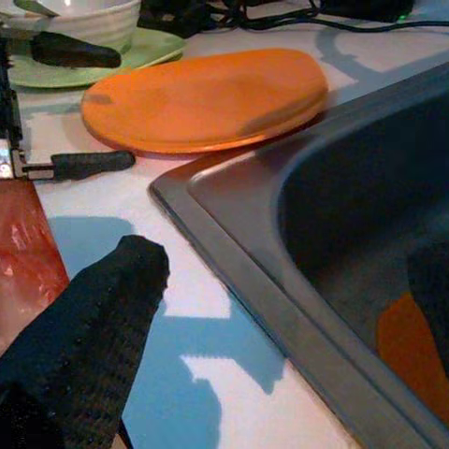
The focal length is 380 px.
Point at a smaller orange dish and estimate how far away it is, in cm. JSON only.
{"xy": [221, 102], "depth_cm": 36.1}
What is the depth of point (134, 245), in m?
0.094
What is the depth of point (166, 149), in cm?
29.3
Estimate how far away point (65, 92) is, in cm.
43.0
